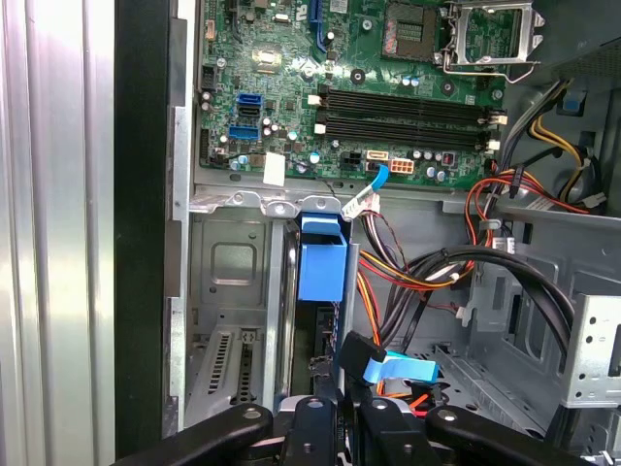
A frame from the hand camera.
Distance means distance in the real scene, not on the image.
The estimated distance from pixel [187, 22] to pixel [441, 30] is 0.235m.
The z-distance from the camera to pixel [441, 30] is 0.304m.
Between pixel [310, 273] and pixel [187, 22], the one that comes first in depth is pixel [187, 22].
